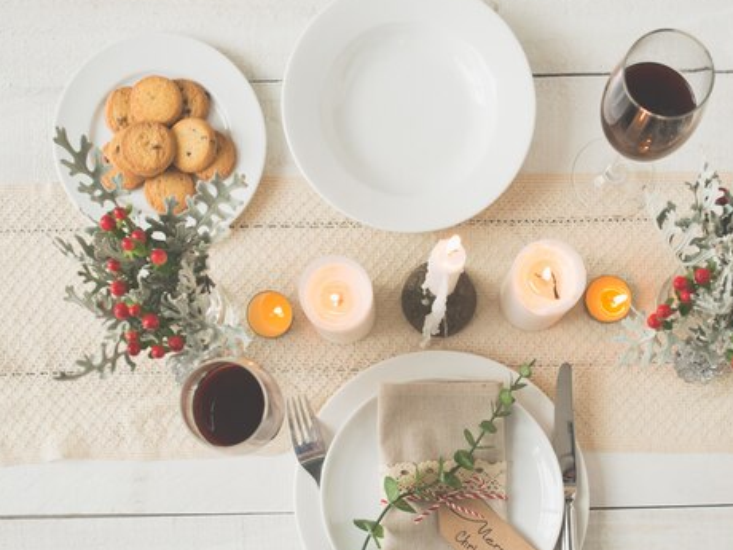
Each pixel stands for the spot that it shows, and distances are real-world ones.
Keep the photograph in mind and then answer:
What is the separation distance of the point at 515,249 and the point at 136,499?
0.57 metres

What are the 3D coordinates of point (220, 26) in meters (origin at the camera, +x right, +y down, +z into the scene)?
(-0.19, -0.33, 0.96)

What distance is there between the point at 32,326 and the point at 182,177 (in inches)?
10.9

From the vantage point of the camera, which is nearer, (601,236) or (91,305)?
(91,305)

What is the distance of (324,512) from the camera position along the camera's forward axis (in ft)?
2.68

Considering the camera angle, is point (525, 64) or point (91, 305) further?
point (525, 64)

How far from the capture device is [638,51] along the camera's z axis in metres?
0.76

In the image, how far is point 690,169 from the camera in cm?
89

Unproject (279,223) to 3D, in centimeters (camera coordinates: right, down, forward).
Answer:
(-11, -6, 91)

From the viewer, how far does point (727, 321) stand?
2.33 ft

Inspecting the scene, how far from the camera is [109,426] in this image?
2.97ft

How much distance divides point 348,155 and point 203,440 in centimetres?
40

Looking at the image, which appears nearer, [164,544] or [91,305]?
[91,305]

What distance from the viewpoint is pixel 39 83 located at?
976 millimetres

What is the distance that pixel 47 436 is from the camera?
0.91 metres

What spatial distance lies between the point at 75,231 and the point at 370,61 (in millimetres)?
433

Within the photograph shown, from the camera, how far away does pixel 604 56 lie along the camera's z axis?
36.6 inches

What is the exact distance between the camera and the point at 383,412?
32.1 inches

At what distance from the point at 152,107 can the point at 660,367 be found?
71 cm

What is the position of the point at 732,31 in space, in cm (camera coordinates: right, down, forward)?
(49, -32, 92)

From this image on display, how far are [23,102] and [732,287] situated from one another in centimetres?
90
